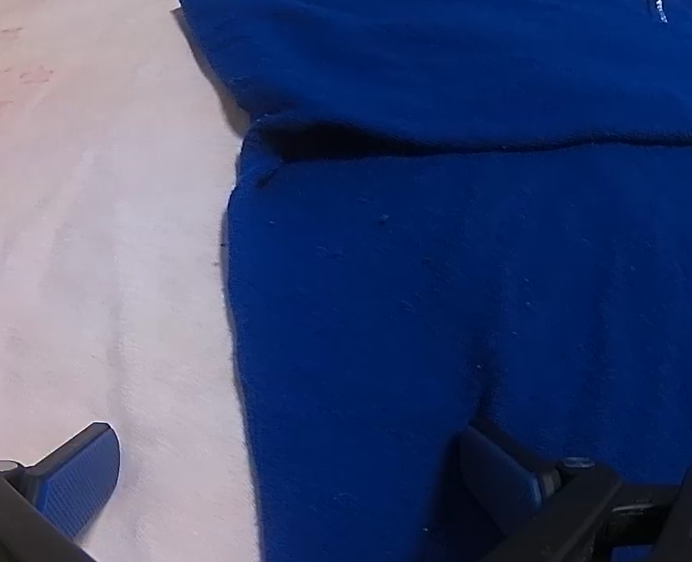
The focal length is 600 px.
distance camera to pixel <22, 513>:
76 millimeters.
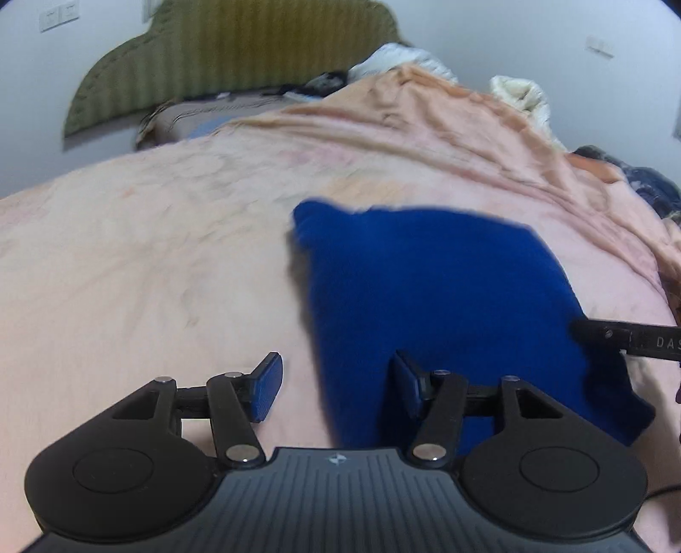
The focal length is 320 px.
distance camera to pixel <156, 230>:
289 millimeters.
